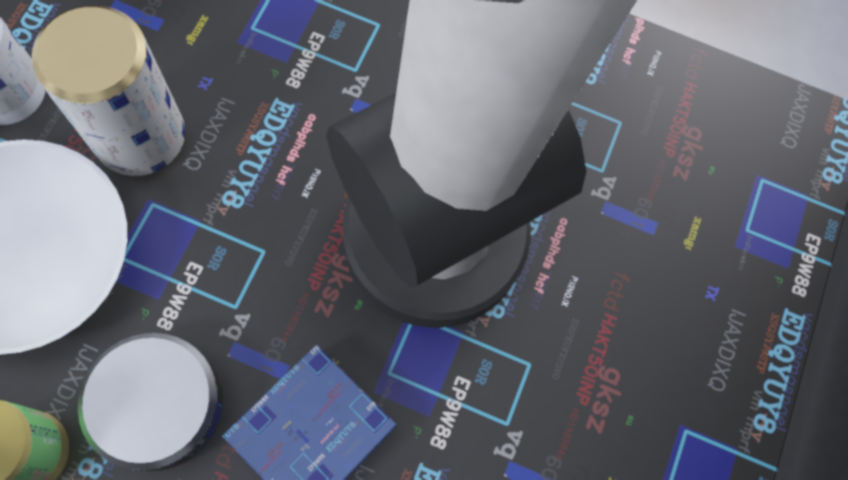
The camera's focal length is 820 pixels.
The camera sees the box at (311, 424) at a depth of 52 cm.
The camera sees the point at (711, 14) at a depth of 168 cm.
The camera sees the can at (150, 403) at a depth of 51 cm.
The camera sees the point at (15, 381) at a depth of 55 cm.
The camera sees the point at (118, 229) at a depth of 56 cm.
